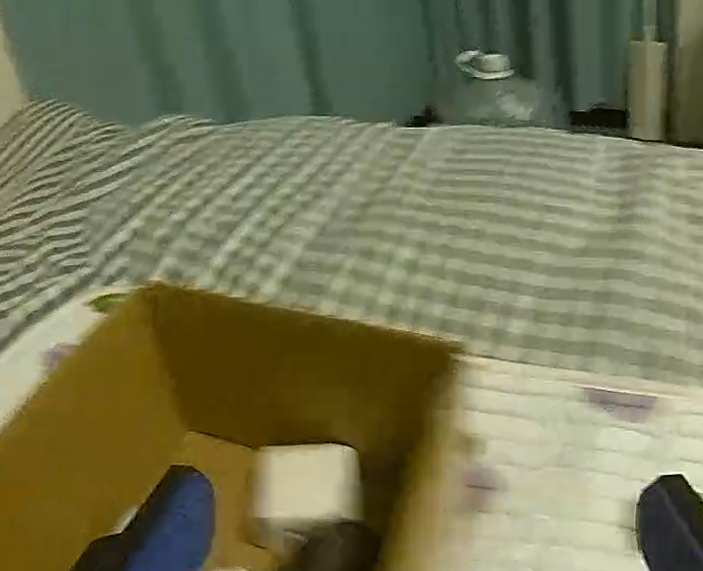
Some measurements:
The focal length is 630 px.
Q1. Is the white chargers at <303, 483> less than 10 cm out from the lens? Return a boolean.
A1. False

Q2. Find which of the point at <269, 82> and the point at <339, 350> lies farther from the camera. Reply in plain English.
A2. The point at <269, 82> is more distant.

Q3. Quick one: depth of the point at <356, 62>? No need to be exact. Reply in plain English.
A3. About 182 cm from the camera.

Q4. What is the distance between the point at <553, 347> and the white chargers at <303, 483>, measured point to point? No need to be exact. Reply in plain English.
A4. I'd say 17 cm.

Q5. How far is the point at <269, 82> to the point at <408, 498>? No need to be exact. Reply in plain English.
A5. roughly 145 cm

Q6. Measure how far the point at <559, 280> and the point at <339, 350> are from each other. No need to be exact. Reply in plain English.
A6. It's about 18 cm.

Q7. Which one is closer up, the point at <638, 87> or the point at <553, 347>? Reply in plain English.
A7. The nearer one is the point at <553, 347>.

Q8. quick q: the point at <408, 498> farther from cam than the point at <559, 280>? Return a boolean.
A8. False

